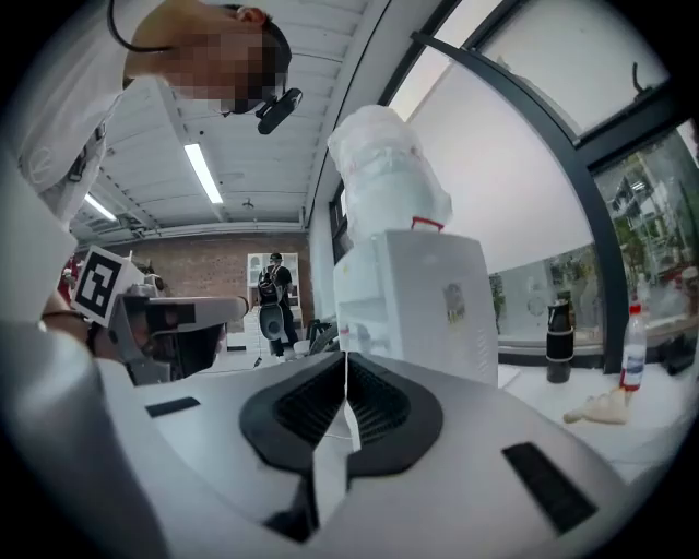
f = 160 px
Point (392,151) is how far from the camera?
approx. 0.34 m

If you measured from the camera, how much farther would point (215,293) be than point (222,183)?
approx. 0.66 m

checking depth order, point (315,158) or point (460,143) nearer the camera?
point (460,143)

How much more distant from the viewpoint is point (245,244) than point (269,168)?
approx. 1.04 m

